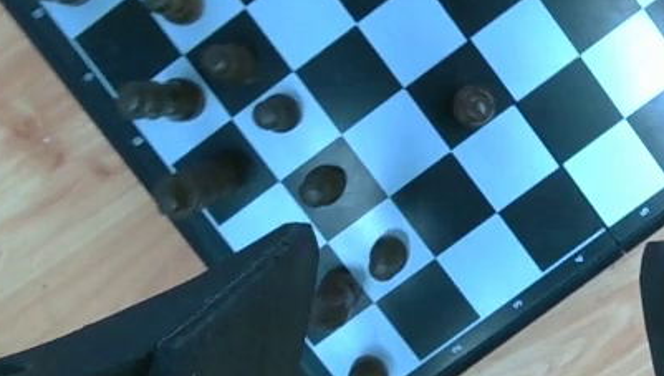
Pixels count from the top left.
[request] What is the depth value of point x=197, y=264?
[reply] Approximately 32.9cm
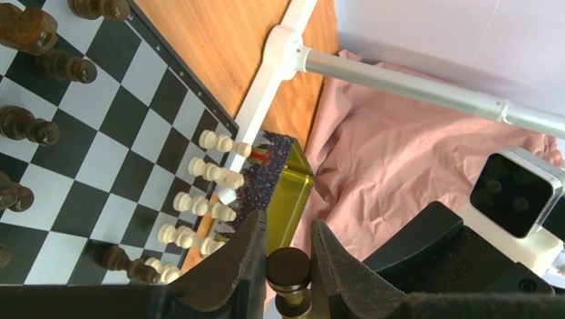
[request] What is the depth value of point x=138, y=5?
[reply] Approximately 26.0cm
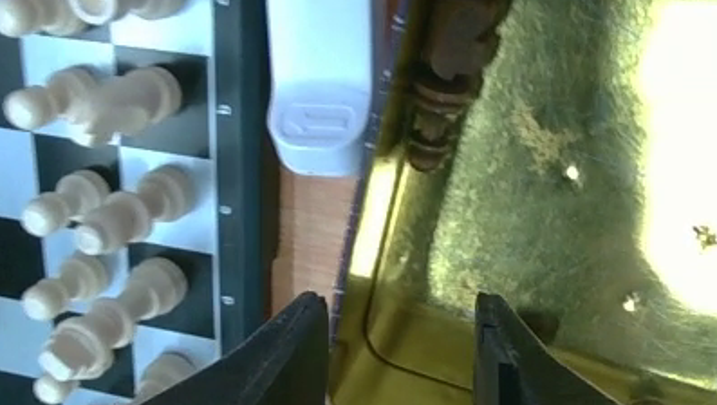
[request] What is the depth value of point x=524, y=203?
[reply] Approximately 22.8cm
